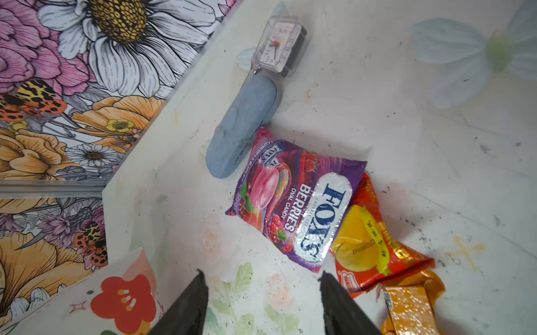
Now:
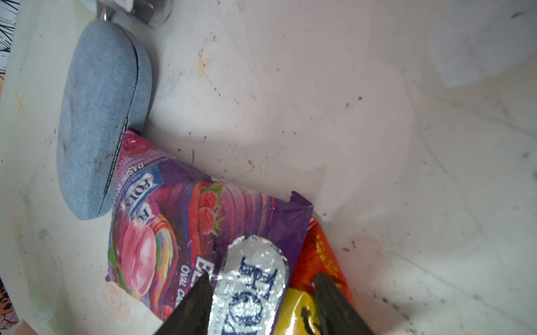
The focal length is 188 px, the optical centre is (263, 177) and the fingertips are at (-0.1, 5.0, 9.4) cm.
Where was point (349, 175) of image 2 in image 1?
[386, 151]
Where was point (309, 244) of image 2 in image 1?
[362, 186]
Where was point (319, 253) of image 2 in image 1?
[368, 191]
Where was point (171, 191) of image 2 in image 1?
[289, 152]
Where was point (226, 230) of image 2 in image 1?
[320, 170]
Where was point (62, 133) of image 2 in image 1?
[224, 126]
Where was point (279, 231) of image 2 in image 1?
[348, 171]
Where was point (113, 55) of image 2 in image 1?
[268, 90]
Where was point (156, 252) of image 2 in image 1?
[278, 181]
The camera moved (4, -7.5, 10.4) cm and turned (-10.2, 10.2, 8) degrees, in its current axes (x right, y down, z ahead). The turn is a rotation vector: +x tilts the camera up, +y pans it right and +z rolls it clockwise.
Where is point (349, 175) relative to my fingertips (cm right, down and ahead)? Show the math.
In image 1: (386, 151)
Lens distortion: small
Without the rotation = (386, 151) rotated by (10.2, -10.2, -8) degrees = (341, 106)
Shift in y = 106 - 175 = -69 px
Pixels from centre = 106 - 177 = -71 px
Depth = (focal length * move down - pixels from centre * move ahead) / shift = (188 * (-7.5) - (-71) * 10.4) / (-69) = (-1410 - (-738.4)) / (-69) = -671.6 / (-69) = 9.7 cm
Right of the camera = (x - centre x) * depth / focal length = (349 - 263) * 9.7 / 188 = 4.4 cm
Down from the camera = (y - centre y) * depth / focal length = (175 - 177) * 9.7 / 188 = -0.1 cm
From the fingertips = (right, down, depth) - fingertips = (4.4, -0.1, 9.7) - (-0.1, 5.0, 9.4) = (4.5, -5.1, 0.3) cm
Would the fingertips close on that exact spot? no
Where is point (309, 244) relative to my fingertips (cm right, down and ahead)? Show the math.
In image 1: (362, 186)
Lens distortion: small
Without the rotation = (362, 186) rotated by (10.2, -10.2, -8) degrees = (322, 142)
Shift in y = 142 - 244 = -102 px
Pixels from centre = 142 - 177 = -35 px
Depth = (focal length * move down - pixels from centre * move ahead) / shift = (188 * (-7.5) - (-35) * 10.4) / (-102) = (-1410 - (-364)) / (-102) = -1046 / (-102) = 10.3 cm
Right of the camera ≈ 2.5 cm
Down from the camera ≈ 3.5 cm
From the fingertips = (right, down, depth) - fingertips = (2.5, 3.5, 10.3) - (-0.1, 5.0, 9.4) = (2.6, -1.5, 0.9) cm
Would the fingertips close on that exact spot? maybe
